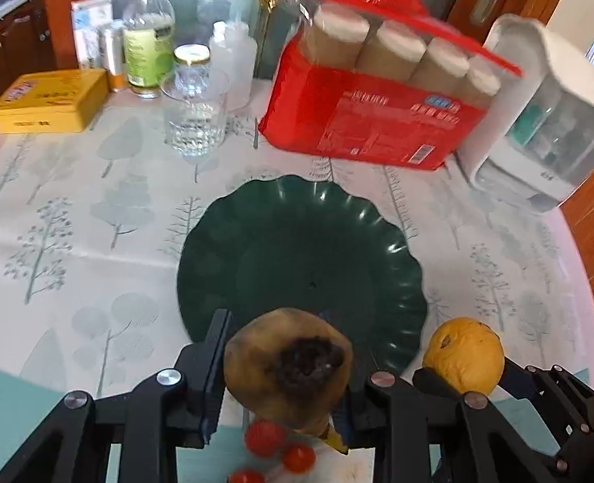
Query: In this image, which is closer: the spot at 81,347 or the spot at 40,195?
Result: The spot at 81,347
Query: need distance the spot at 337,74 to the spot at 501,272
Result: Approximately 35 cm
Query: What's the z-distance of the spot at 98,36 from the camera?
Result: Approximately 31 cm
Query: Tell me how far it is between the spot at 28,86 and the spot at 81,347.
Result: Approximately 41 cm
